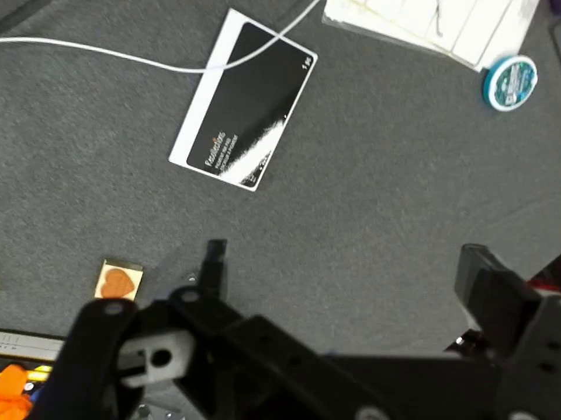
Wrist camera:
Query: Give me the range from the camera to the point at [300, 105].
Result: roughly 57.4 cm
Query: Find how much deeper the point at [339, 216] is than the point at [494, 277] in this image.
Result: roughly 51.9 cm
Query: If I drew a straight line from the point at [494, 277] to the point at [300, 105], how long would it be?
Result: roughly 46.6 cm
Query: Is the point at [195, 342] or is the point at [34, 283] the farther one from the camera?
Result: the point at [34, 283]
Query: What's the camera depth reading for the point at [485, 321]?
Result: roughly 14.4 cm
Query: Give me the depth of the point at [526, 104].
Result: roughly 68.7 cm
